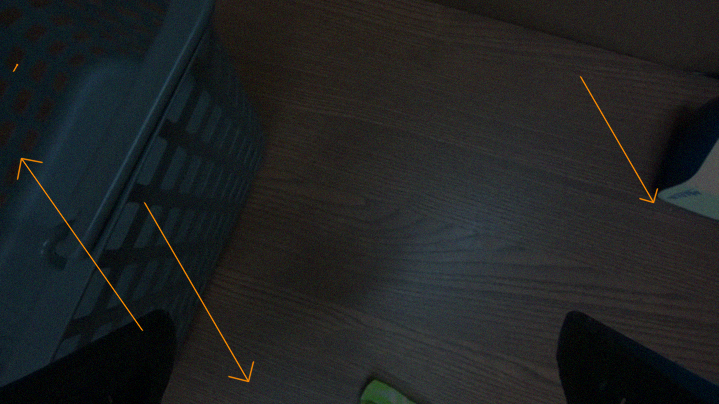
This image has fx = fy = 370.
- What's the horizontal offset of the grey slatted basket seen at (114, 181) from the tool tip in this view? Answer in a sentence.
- The lateral move that lines the hand up with the grey slatted basket seen at (114, 181) is 101 millimeters to the left.
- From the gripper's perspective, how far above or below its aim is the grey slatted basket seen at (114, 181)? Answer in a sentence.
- In the gripper frame, the vertical correction needed to align with the grey slatted basket seen at (114, 181) is 15 millimeters up.
